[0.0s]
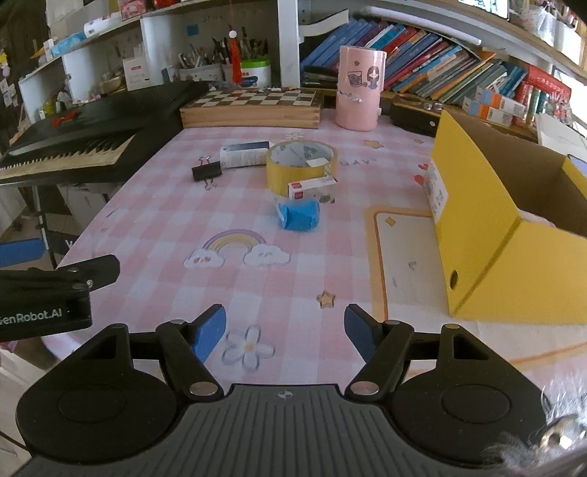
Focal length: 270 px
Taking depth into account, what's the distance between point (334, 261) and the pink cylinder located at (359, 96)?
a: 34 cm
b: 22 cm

a

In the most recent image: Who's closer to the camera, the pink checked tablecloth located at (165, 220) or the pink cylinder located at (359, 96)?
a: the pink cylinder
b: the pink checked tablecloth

b

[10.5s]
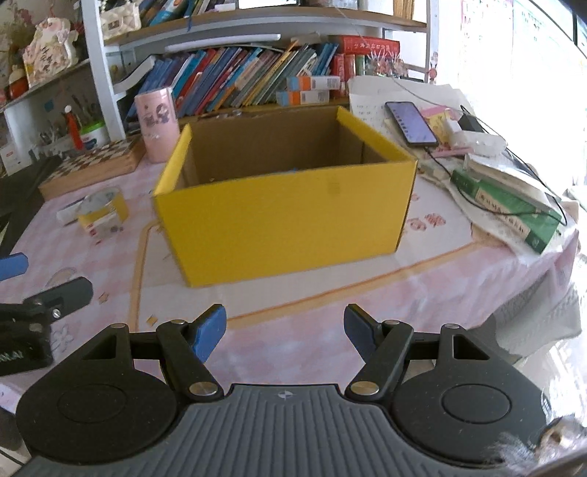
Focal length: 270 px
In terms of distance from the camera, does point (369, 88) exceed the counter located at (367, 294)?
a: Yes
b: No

a

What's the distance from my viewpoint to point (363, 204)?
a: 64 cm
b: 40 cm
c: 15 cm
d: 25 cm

d

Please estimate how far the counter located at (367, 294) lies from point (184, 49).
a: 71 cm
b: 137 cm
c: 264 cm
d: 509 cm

a

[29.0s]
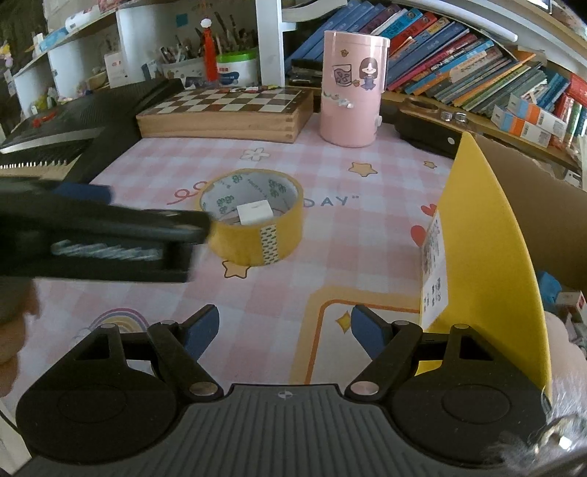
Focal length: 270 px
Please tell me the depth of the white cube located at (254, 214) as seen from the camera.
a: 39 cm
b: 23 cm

b

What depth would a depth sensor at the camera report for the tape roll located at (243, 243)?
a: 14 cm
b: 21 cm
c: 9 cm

b

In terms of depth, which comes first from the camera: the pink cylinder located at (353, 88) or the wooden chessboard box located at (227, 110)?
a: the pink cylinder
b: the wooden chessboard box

a

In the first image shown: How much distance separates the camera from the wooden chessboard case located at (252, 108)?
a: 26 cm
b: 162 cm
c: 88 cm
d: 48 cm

d

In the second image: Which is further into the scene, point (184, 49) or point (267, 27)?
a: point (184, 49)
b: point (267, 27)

b

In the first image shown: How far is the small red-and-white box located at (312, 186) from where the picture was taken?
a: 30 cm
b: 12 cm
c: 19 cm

a

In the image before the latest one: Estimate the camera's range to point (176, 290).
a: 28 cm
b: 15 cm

a

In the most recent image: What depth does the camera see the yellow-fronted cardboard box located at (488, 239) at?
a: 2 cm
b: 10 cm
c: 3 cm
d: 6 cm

b

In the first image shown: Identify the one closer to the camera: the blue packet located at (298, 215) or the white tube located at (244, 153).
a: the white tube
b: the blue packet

b

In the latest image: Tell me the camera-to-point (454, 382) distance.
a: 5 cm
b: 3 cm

a

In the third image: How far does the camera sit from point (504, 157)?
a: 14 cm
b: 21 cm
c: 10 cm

a

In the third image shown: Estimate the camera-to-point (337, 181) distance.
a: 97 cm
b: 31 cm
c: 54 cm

b

